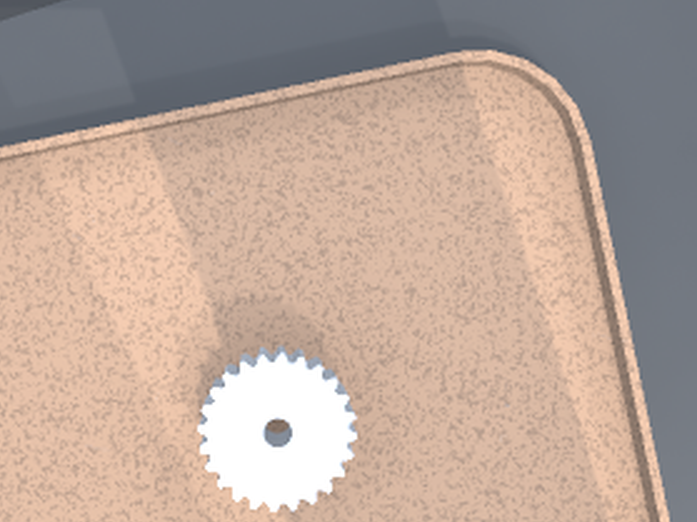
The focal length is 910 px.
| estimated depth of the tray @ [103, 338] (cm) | 26.7 |
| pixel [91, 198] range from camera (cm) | 26.6 |
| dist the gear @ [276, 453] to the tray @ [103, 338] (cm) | 6.2 |
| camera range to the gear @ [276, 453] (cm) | 25.5 |
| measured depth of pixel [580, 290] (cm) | 27.9 |
